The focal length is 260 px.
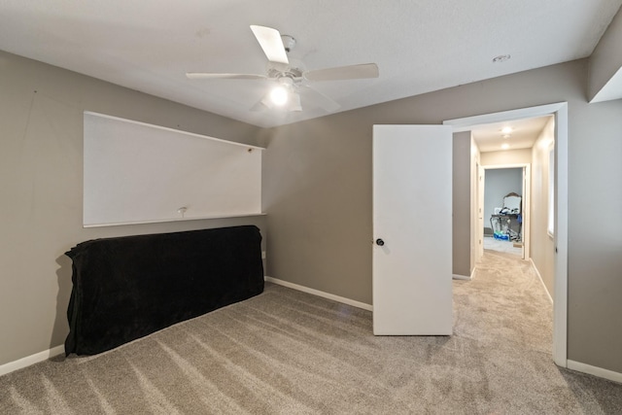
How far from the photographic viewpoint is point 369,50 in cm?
196

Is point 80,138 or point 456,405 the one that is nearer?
point 456,405

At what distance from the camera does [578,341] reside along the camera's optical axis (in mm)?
2023

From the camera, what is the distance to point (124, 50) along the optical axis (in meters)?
2.01

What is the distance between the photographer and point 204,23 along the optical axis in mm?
1678

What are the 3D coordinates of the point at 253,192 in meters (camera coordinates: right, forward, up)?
(-0.92, 4.16, 0.23)

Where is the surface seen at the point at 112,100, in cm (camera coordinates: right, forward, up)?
(-193, 256, 104)

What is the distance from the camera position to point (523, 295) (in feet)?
11.5

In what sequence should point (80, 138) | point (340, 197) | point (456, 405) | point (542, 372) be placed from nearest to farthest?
1. point (456, 405)
2. point (542, 372)
3. point (80, 138)
4. point (340, 197)

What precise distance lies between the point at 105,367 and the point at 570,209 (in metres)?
3.83

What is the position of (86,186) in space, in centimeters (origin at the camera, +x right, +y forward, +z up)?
(-211, 247, 20)

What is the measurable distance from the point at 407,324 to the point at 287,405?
143cm

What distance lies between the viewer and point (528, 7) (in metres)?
1.51

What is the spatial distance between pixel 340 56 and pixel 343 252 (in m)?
2.20

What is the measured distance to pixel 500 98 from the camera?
7.68 ft

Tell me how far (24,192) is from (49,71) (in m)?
1.03

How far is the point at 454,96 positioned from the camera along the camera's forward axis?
8.45 ft

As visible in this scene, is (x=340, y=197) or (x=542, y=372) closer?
(x=542, y=372)

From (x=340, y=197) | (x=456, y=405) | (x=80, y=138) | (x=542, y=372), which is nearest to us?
(x=456, y=405)

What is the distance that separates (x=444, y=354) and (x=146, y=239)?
301cm

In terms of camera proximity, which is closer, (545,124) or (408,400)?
(408,400)

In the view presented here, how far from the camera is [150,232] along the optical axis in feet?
9.42

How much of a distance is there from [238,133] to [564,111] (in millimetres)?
3500
